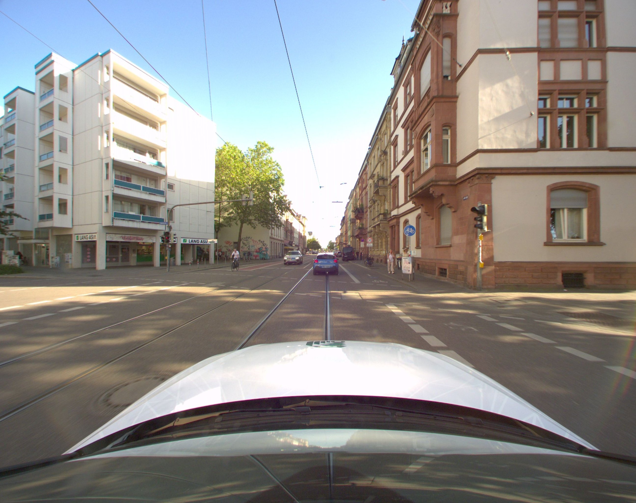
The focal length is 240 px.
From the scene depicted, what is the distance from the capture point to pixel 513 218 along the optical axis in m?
9.77

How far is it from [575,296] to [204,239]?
32196mm

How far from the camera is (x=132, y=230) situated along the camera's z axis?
22.7 metres

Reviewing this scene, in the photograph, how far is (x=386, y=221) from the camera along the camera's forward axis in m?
24.8

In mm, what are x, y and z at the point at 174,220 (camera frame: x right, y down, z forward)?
(-16434, -3183, 26422)

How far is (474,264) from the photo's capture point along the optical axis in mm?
9607

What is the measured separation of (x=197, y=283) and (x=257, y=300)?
5.81 metres

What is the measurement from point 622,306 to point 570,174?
567cm

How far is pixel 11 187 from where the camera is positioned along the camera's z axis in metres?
28.7

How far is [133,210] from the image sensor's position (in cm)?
2308

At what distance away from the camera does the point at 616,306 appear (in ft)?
22.1

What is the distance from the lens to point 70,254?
72.8ft

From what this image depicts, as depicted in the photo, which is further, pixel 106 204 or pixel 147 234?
pixel 147 234

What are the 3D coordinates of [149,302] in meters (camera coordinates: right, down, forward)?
(-5.19, 1.57, 7.16)

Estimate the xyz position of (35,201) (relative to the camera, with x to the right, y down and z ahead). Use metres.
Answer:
(-27.07, -4.56, 22.50)

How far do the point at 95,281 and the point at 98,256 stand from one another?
998 cm

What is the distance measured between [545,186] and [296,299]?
10969 millimetres

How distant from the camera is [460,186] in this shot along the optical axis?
11.1 metres

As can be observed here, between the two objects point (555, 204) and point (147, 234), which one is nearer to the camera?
point (555, 204)

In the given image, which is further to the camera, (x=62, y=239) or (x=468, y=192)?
(x=62, y=239)

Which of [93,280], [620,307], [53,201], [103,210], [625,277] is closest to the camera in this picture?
[620,307]

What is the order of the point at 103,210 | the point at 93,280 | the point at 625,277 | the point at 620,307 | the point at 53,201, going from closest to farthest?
the point at 620,307 < the point at 625,277 < the point at 93,280 < the point at 103,210 < the point at 53,201

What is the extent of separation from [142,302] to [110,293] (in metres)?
2.86
